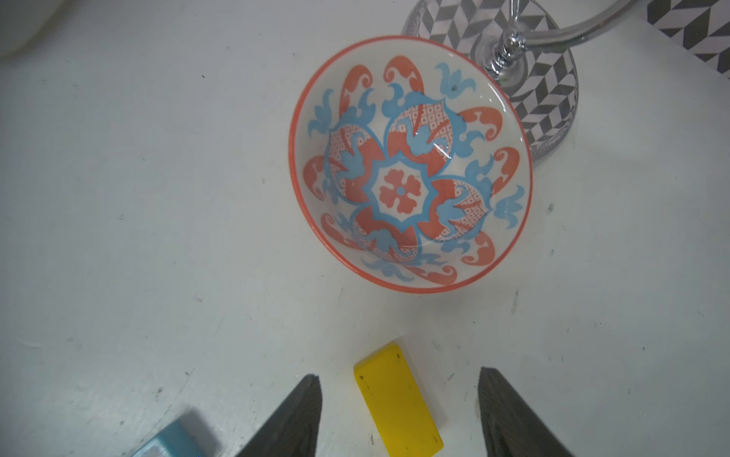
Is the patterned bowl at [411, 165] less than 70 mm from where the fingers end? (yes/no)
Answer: no
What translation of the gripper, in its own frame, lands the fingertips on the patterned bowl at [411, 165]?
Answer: right 15 mm / up 51 mm / forward 111 mm
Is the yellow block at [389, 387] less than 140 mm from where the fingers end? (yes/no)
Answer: yes
